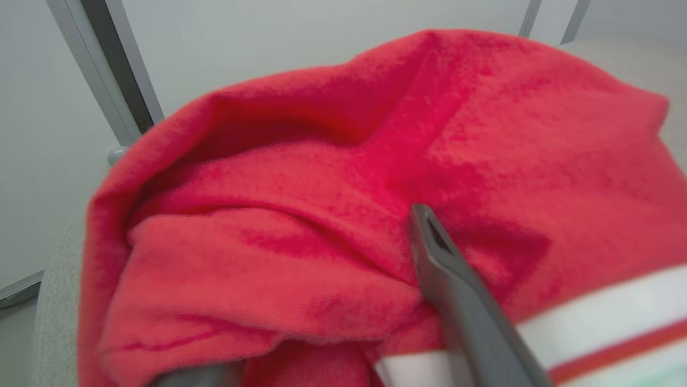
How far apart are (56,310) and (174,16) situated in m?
0.384

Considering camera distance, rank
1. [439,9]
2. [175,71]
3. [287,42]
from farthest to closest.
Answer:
[439,9] > [287,42] > [175,71]

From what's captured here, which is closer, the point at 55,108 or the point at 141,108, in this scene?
the point at 55,108

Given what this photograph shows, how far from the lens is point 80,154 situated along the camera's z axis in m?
0.424

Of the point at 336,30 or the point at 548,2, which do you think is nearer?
the point at 336,30

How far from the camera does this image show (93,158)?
43.6cm

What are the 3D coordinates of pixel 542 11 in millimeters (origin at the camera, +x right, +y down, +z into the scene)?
(563, -518, 825)

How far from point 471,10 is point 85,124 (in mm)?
806

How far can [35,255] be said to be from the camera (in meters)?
0.452

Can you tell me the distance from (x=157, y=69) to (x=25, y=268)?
369 mm

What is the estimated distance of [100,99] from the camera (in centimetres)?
40.6

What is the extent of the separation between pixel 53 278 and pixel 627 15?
1104 millimetres

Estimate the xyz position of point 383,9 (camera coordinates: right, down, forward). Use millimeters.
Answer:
(77, -353, 576)

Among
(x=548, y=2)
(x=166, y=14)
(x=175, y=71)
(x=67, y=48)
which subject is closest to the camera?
(x=67, y=48)

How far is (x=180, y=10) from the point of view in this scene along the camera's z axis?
40.3 cm

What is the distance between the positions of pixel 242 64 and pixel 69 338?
0.436 metres

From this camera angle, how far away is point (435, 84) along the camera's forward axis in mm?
117

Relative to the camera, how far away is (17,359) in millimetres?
459

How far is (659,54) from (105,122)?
889 millimetres

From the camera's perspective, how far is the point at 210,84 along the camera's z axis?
0.482 meters

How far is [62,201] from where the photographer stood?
1.439 ft

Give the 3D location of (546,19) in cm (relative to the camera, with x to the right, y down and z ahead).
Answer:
(57.5, -49.4, 82.4)

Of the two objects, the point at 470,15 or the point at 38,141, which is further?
the point at 470,15
